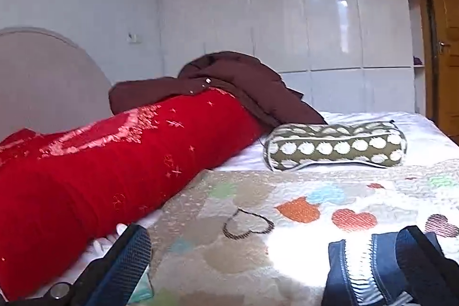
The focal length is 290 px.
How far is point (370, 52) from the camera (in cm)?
209.3
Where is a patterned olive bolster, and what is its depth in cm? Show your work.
Position in the image: (376, 144)
Edges: (264, 147), (406, 144)
Span in pixels = sqrt((406 - 264)^2 + (147 - 144)^2) = 142 px
Physical span ≈ 40.4 cm
Distance from the camera = focal length * physical span / span in pixels = 290 * 40.4 / 142 = 82.5 cm
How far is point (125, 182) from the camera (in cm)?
53.9
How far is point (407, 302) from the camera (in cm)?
27.9
